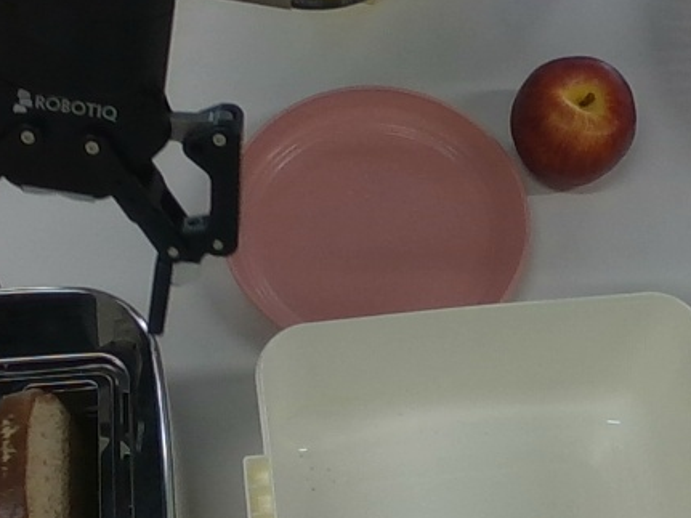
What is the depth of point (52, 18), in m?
0.520
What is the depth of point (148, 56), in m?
0.543
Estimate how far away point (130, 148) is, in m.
0.572
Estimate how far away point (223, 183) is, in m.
0.578
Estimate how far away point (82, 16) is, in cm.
52.1
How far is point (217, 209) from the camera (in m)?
0.583
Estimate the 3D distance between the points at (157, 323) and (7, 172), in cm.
9.0
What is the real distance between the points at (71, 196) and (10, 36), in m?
0.080
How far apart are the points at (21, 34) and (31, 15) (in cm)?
0.9
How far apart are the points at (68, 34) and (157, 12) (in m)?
0.036
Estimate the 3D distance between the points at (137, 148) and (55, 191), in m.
0.040
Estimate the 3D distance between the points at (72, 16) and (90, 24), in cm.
0.7
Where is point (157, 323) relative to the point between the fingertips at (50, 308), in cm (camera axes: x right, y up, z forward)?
4.8, -0.6, -1.0
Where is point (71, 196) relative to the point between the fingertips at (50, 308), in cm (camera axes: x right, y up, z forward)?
1.6, 4.6, -3.7
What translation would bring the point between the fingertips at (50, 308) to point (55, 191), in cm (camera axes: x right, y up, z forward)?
1.0, 4.8, -3.9
